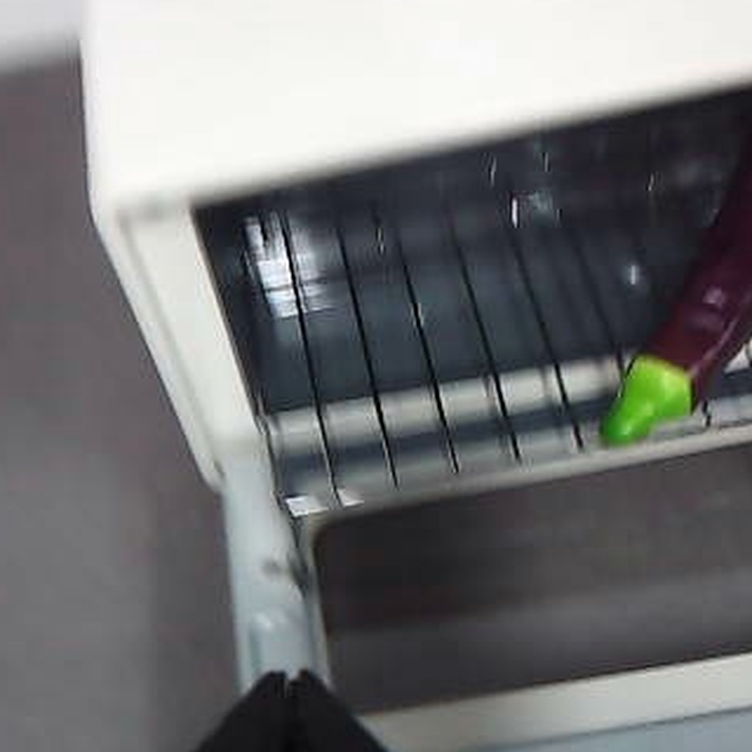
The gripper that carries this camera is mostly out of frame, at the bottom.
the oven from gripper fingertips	13.4 inches.
